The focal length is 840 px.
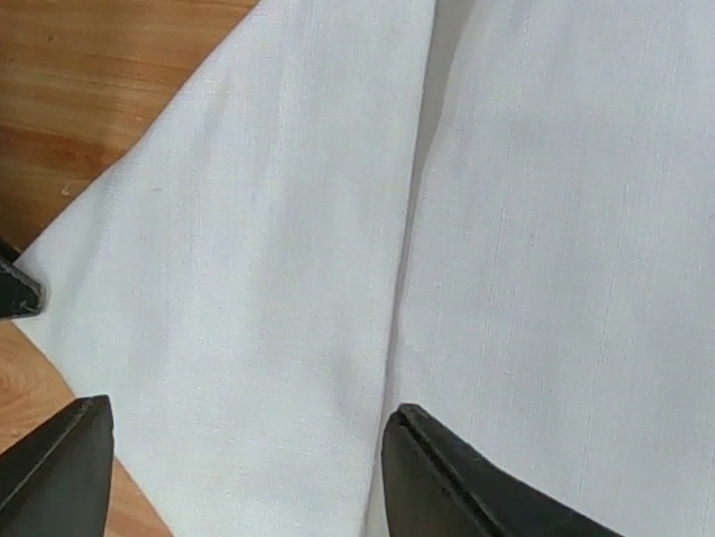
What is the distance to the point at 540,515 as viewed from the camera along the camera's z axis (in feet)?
0.304

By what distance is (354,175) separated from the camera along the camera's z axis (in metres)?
0.311

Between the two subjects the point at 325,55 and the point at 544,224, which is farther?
the point at 325,55

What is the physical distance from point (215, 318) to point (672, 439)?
16.4 centimetres

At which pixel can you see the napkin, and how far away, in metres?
(619, 205), 0.289 metres

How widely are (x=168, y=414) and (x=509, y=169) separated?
0.157 m

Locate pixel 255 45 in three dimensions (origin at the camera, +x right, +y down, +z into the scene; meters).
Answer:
(-0.040, -0.084, 0.322)

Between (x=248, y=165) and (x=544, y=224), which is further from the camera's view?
(x=248, y=165)

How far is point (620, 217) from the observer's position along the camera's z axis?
289 mm

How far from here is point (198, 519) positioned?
0.320 meters

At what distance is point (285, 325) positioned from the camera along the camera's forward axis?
315 millimetres

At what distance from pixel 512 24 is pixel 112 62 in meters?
0.155

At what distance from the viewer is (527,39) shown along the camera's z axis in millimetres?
298

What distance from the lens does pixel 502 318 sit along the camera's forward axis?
0.972 feet

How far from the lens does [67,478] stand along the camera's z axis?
11.0 cm

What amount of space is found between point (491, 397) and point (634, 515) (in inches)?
2.31

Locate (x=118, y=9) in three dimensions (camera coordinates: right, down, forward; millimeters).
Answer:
(-98, -105, 338)
